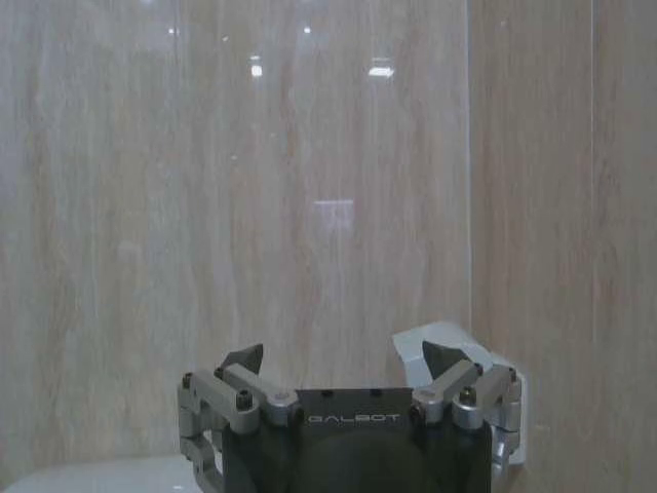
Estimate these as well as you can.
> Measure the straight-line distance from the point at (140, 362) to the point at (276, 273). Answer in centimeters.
about 24.2 centimeters
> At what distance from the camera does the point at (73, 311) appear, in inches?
about 20.5 inches
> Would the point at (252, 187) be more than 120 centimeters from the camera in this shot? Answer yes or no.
no
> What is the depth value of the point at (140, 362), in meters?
about 0.523 meters
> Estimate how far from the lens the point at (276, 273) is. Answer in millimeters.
about 527 millimeters
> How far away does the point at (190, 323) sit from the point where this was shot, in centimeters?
about 52.6 centimeters
